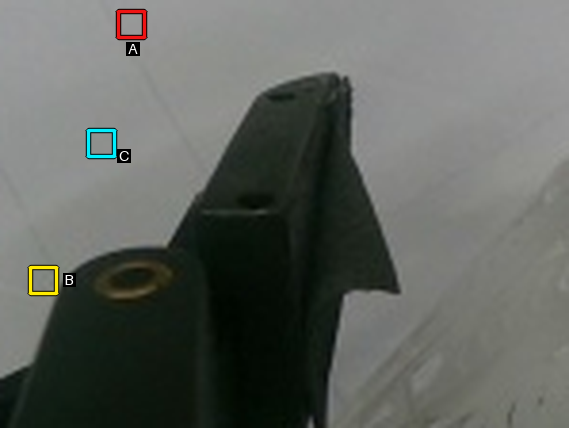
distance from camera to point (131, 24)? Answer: 6.5 in
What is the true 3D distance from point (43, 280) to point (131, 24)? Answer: 2.0 in
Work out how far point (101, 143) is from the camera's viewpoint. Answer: 6.3 in
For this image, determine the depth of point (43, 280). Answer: 6.1 in
